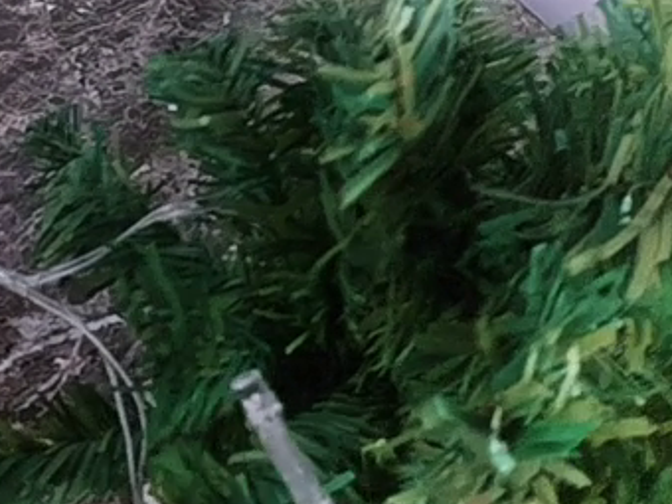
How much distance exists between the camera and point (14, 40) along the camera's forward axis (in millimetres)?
372

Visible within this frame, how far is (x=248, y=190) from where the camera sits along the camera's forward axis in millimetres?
157

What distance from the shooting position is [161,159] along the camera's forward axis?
37.9 centimetres

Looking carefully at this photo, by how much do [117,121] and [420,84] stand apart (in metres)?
0.294

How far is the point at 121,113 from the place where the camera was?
0.381m

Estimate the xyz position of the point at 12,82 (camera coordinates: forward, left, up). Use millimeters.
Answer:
(359, 190, 99)

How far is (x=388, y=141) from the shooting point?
120 millimetres

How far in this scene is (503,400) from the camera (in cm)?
10.1

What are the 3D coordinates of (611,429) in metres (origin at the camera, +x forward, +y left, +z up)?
(0.104, -0.046, -0.030)

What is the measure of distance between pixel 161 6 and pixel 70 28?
0.069 m

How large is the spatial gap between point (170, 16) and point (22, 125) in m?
0.137

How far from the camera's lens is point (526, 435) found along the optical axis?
101mm

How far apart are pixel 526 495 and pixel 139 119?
33.8 cm

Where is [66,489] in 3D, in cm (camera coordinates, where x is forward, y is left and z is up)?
(17.5, 7.5, -6.9)

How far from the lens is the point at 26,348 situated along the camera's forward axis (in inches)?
11.83

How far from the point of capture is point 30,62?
370 millimetres
